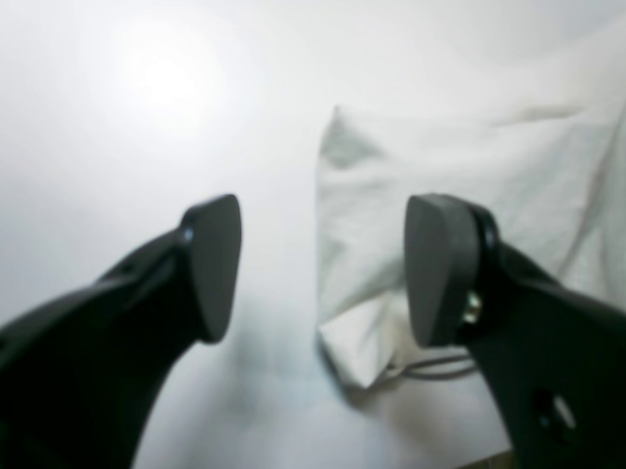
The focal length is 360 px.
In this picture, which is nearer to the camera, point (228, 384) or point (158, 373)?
point (158, 373)

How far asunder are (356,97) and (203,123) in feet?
0.27

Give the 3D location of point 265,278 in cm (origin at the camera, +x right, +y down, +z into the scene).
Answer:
(-2.4, 2.2, 18.2)

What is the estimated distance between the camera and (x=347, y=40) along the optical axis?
0.642 feet

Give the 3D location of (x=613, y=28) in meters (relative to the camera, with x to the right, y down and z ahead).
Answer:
(0.211, -0.145, 0.240)

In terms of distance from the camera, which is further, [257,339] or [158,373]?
[257,339]

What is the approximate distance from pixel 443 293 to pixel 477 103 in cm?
17.7

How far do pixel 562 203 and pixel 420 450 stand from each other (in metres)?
0.15

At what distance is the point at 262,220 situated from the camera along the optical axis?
0.599 ft

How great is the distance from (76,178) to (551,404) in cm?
18.9

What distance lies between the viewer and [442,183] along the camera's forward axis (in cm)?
15.7

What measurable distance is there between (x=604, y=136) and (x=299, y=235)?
0.17 meters

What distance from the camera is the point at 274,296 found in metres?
0.18

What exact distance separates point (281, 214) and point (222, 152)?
0.04m

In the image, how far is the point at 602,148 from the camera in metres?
0.19

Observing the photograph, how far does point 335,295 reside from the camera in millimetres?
159

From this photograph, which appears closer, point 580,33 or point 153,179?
point 153,179

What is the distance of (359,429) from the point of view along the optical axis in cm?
19.1

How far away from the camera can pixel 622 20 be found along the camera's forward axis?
0.24m

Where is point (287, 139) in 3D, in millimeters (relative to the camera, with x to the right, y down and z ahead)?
(-13, -49, 187)

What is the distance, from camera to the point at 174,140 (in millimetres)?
174

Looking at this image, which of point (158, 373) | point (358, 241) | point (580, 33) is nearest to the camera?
point (158, 373)

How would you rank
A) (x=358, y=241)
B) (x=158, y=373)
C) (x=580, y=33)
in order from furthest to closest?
(x=580, y=33) → (x=358, y=241) → (x=158, y=373)
